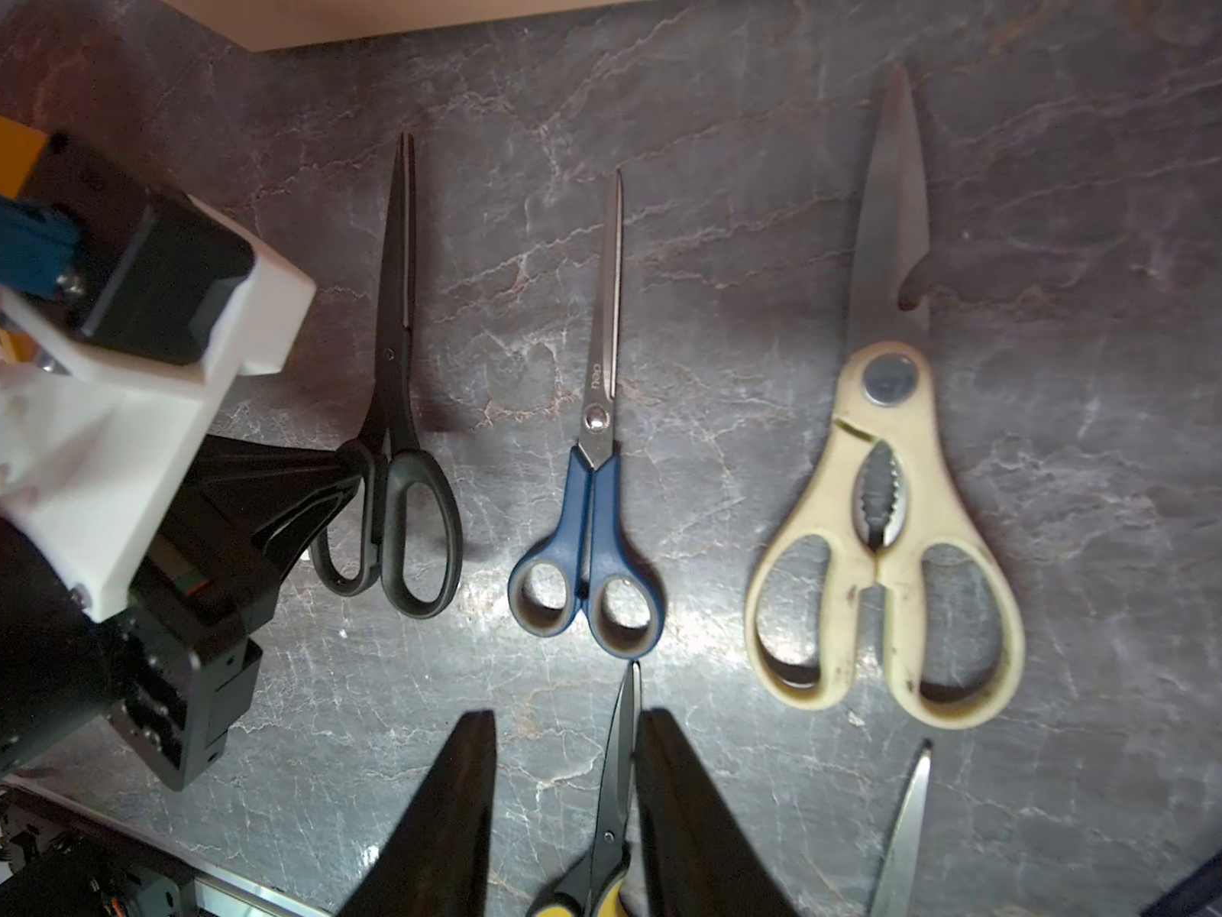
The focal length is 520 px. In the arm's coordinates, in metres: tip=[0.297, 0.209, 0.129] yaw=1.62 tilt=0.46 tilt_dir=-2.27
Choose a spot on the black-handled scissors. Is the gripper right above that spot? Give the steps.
Black-handled scissors: at (397, 444)
Going straight down, the gripper lands at: (662, 541)
Gap right in the picture ≈ -0.110 m
Gap up in the picture ≈ 0.033 m
Picture right, in the arm's axes = (cos(yaw), sin(yaw)) = (cos(1.62), sin(1.62)) = (-0.049, 0.999)
Picture up, in the arm's axes = (-sin(yaw), cos(yaw)) = (-0.999, -0.049)
Move = gap right * picture right + gap up * picture up = -0.110 * (-0.049, 0.999) + 0.033 * (-0.999, -0.049) = (-0.028, -0.112) m
Goal = tip + move = (0.297, 0.209) + (-0.028, -0.112) = (0.269, 0.097) m
Distance to move = sqrt((-0.028)^2 + (-0.112)^2) = 0.115 m
Lined up (within 0.02 m)? 0.115 >= 0.02, so no
